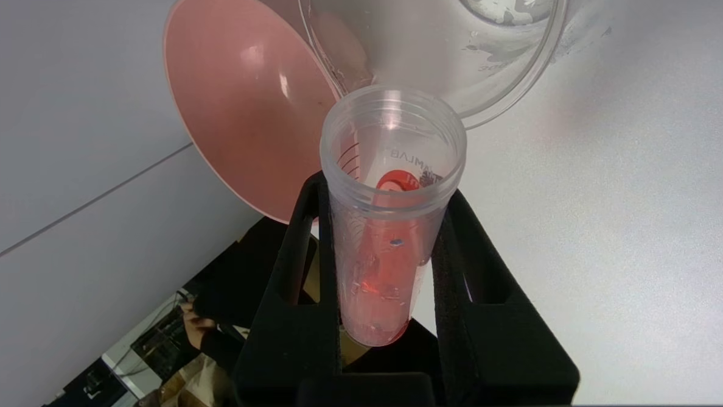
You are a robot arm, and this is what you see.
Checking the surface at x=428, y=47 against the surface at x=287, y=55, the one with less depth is the surface at x=428, y=47.
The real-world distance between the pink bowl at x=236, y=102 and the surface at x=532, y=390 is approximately 11 inches.
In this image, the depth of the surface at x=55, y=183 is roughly 12 inches.
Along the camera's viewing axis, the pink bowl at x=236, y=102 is 11 inches out.
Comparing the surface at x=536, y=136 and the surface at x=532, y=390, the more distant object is the surface at x=536, y=136.
